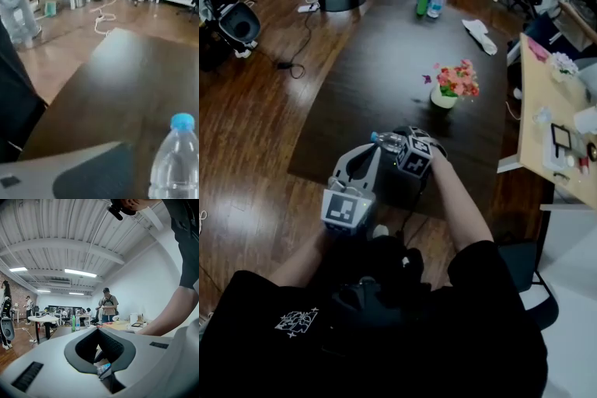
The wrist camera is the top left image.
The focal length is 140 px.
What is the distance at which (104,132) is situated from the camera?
24.9 centimetres

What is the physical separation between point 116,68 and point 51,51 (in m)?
1.83

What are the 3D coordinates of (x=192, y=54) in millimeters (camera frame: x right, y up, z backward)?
(247, 127, -320)

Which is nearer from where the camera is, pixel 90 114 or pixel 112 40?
pixel 90 114

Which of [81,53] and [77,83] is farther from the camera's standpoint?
[81,53]

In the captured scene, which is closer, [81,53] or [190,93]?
[190,93]

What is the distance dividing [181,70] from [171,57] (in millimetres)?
55

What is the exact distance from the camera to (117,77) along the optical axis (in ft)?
1.03

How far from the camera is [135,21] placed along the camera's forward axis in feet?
7.35

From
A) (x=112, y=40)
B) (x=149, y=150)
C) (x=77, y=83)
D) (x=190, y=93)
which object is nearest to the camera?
(x=149, y=150)

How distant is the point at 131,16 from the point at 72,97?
103.84 inches

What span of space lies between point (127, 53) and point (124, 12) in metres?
2.67

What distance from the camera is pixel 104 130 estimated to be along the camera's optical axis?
0.821ft

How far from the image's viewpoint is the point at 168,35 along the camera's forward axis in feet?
6.23

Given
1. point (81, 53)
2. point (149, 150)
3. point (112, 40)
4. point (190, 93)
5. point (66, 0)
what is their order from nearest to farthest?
point (149, 150) → point (190, 93) → point (112, 40) → point (81, 53) → point (66, 0)

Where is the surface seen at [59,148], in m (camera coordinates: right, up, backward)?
(-0.068, -0.077, -0.249)

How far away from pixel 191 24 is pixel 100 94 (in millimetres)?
2807

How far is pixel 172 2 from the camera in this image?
8.981ft

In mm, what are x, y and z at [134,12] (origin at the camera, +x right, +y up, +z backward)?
(540, 1712, -2483)

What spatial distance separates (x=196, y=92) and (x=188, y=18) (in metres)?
3.04

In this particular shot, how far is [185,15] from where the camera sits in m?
2.32

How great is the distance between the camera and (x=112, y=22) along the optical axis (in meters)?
2.26

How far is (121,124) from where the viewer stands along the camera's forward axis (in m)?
0.25
